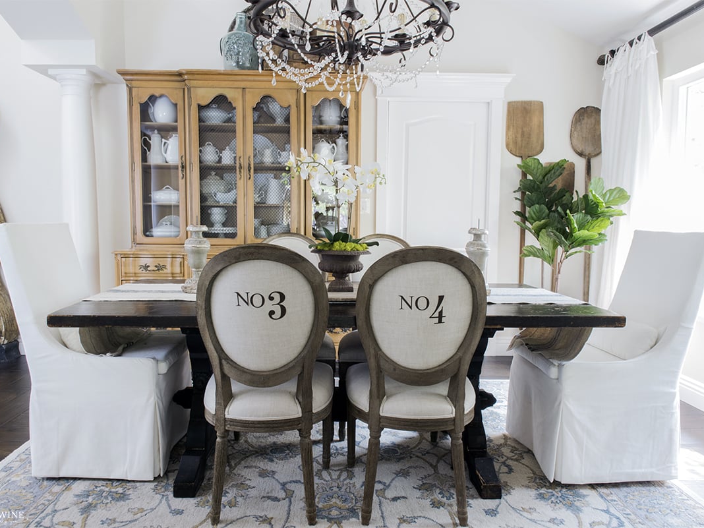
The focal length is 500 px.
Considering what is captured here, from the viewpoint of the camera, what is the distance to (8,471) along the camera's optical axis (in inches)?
78.8

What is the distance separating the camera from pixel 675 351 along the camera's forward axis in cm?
196

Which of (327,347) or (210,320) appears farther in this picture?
(327,347)

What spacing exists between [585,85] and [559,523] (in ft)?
11.0

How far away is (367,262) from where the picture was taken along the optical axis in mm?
3024

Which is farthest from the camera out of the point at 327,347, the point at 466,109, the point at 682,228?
the point at 466,109

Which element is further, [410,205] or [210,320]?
[410,205]

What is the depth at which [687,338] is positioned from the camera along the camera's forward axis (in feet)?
6.40

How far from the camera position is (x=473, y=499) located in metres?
1.89

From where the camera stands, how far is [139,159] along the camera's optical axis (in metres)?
3.52

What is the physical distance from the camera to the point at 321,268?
2221mm

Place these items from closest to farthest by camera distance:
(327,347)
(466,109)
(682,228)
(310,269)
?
(310,269)
(327,347)
(682,228)
(466,109)

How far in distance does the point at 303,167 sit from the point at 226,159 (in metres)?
1.72

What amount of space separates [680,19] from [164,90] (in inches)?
130

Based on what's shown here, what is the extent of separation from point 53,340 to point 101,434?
0.41 m

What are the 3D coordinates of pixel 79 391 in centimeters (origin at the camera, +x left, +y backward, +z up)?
(106, -191, -50)

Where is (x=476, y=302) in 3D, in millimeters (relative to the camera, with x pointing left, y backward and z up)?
(-400, -1615, -123)

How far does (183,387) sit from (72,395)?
0.49 m

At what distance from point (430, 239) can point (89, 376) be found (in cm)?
264

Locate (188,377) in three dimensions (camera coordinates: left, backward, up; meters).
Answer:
(0.80, -2.42, -0.56)

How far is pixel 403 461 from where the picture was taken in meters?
2.17

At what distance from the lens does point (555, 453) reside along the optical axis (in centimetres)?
197

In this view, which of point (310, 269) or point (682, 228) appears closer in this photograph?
point (310, 269)
